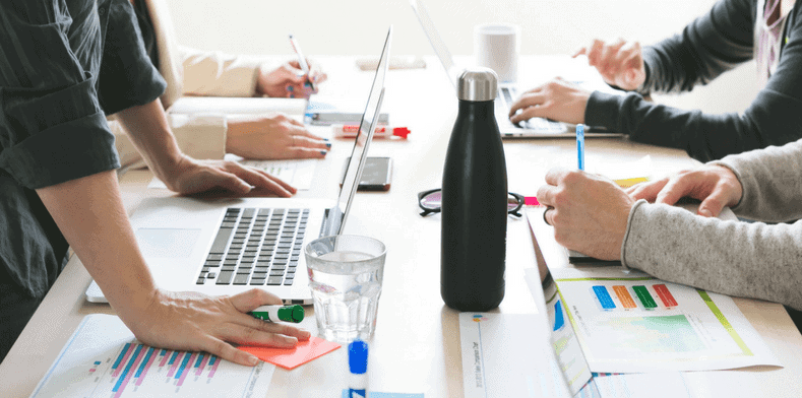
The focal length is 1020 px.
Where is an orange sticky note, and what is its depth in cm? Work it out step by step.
Pixel: (293, 353)
Endpoints: (241, 349), (338, 347)
Size in pixels = sqrt((338 - 241)^2 + (349 - 347)^2) = 97 px
Real size: about 9.5 cm
Distance from the camera = focal length * real size / size in pixels = 1020 * 9.5 / 97 = 99.9 cm
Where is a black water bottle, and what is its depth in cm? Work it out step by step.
Pixel: (475, 200)
Endpoints: (471, 310), (477, 68)
Size in pixels = sqrt((477 - 471)^2 + (310 - 68)^2) = 242 px
Real size: about 23.6 cm
Distance from the camera = focal length * real size / size in pixels = 1020 * 23.6 / 242 = 99.5 cm
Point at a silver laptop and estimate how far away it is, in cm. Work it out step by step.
Pixel: (248, 230)
Endpoints: (89, 301), (364, 163)
Size in pixels = sqrt((364 - 89)^2 + (301 - 163)^2) = 308 px
Real size: about 35.6 cm
Distance from the camera = focal length * real size / size in pixels = 1020 * 35.6 / 308 = 117.9 cm
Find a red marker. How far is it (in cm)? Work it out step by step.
Pixel: (376, 133)
Endpoints: (331, 128), (411, 132)
Size in pixels = sqrt((411 - 331)^2 + (132 - 128)^2) = 80 px
Real size: about 12.3 cm
Distance from the camera = focal length * real size / size in pixels = 1020 * 12.3 / 80 = 156.8 cm
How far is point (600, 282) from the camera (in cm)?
109.2
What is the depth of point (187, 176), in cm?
133.9
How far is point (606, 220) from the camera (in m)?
1.136
